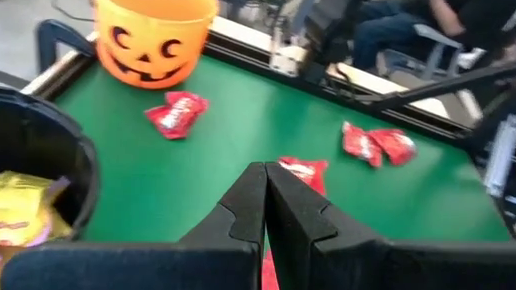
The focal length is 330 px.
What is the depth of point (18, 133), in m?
0.275
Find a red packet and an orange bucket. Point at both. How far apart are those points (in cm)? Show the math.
Red packet: at (360, 147), depth ≈ 54.4 cm
Orange bucket: at (153, 22), depth ≈ 40.4 cm
Difference across the image ≈ 35.4 cm
Depth difference = 54.4 - 40.4 = 14.0 cm
Total distance = √(difference across the image² + depth difference²) = √(35.4² + 14.0²) = 38.1 cm
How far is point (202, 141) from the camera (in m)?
0.464
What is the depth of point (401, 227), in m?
0.456
